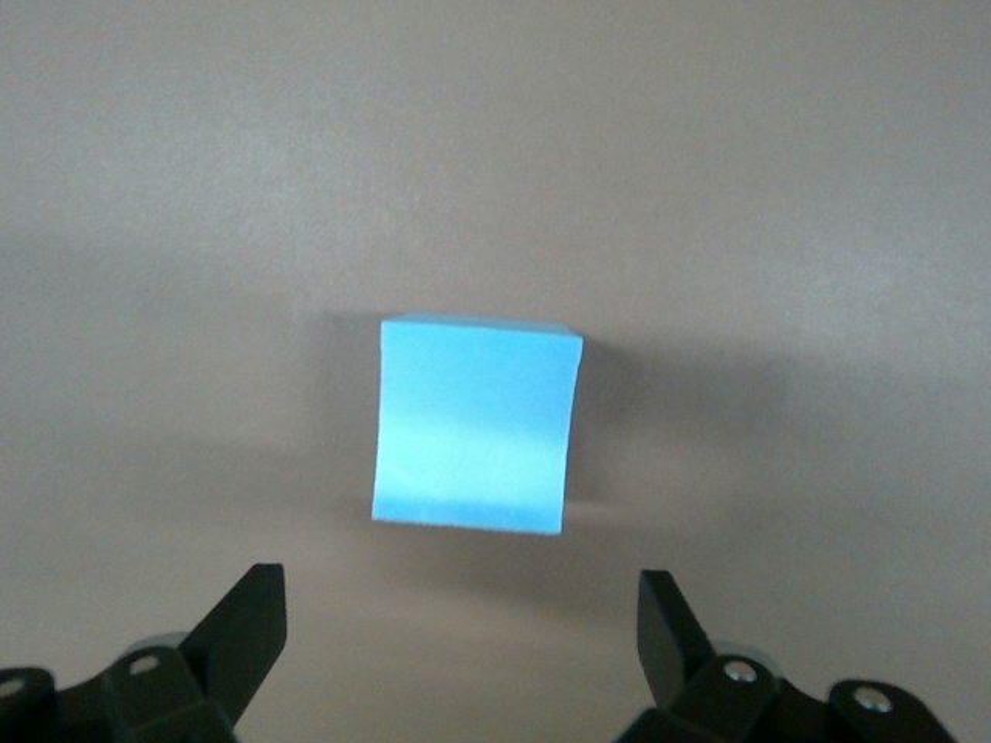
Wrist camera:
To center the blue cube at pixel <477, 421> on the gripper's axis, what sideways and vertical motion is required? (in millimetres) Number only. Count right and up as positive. (4, 48)
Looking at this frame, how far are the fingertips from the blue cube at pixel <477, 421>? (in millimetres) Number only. 51
